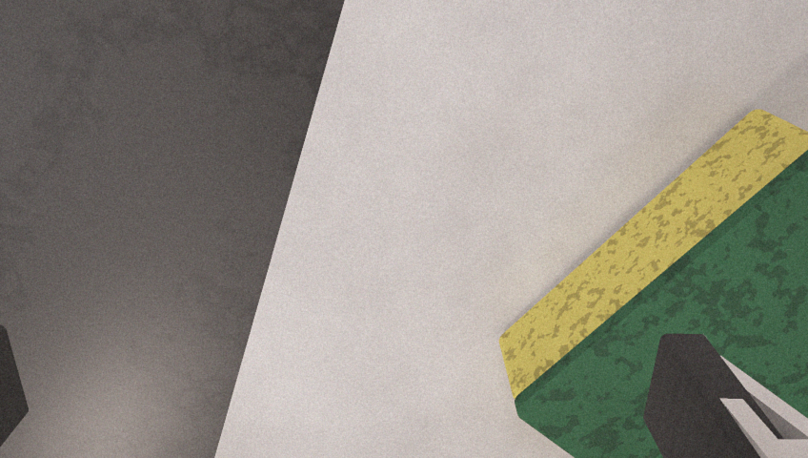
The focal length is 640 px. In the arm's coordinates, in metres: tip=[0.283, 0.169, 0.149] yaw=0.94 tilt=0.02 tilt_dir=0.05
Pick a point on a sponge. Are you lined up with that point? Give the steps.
Sponge: at (676, 280)
Going straight down, the gripper lands at: (358, 203)
Offset right in the picture ≈ 0.073 m
Offset up in the picture ≈ -0.004 m
Picture right, in the arm's axes = (cos(yaw), sin(yaw)) = (cos(0.94), sin(0.94)) = (0.590, 0.808)
Picture up, in the arm's axes = (-sin(yaw), cos(yaw)) = (-0.808, 0.590)
Move = offset right * picture right + offset up * picture up = 0.073 * (0.590, 0.808) + (-0.004) * (-0.808, 0.590) = (0.046, 0.057) m
Target = tip + move = (0.283, 0.169) + (0.046, 0.057) = (0.329, 0.226) m
Distance to move = sqrt(0.046^2 + 0.057^2) = 0.073 m
Lined up (within 0.02 m)? 0.073 >= 0.02, so no
